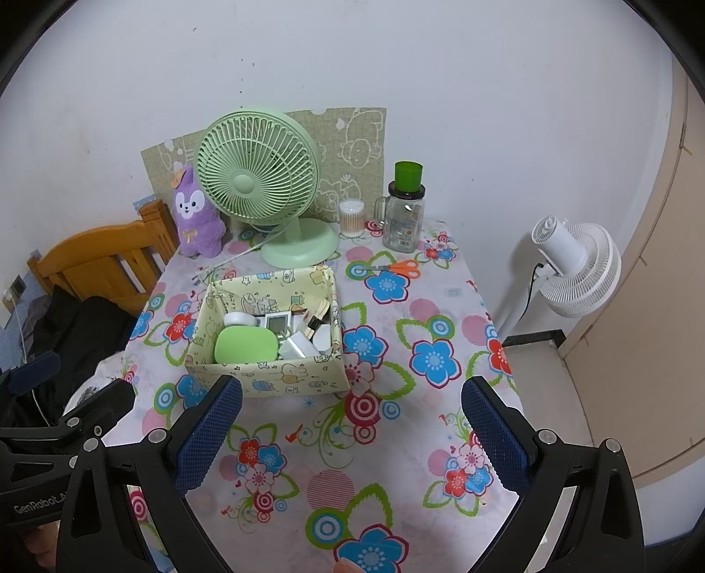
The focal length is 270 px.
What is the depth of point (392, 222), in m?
0.519
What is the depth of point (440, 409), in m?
0.337
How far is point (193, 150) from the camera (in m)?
0.480
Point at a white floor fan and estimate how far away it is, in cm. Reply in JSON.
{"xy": [577, 269], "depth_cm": 52.5}
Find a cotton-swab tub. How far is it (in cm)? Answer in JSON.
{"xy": [351, 217], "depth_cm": 57.0}
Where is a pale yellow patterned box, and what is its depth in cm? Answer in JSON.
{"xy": [273, 375], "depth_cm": 29.8}
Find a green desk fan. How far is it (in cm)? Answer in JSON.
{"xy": [260, 176], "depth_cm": 34.9}
